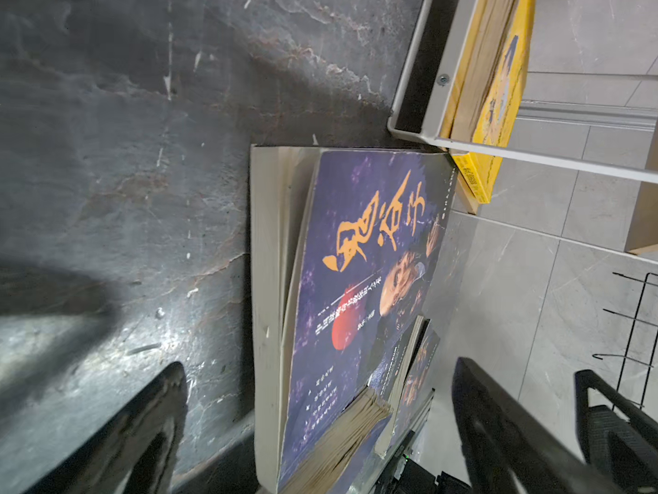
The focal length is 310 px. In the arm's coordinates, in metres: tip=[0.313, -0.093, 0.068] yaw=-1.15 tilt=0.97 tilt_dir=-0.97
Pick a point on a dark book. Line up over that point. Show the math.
Dark book: at (348, 209)
Spot straight below the gripper: (209, 314)
Offset right in the picture ≈ 0.050 m
Offset up in the picture ≈ 0.034 m
Picture right, in the arm's axes = (cos(yaw), sin(yaw)) = (cos(-1.15), sin(-1.15)) = (0.408, -0.913)
Picture up, in the arm's axes = (-sin(yaw), cos(yaw)) = (0.913, 0.408)
Move = offset right × picture right + offset up × picture up = 0.050 × (0.408, -0.913) + 0.034 × (0.913, 0.408) = (0.051, -0.032) m
Goal = tip + move = (0.313, -0.093) + (0.051, -0.032) = (0.364, -0.125) m
Distance to move = √(0.051² + (-0.032)²) = 0.060 m
Lined up before the move (within 0.02 m)? 0.060 ≥ 0.02, so no
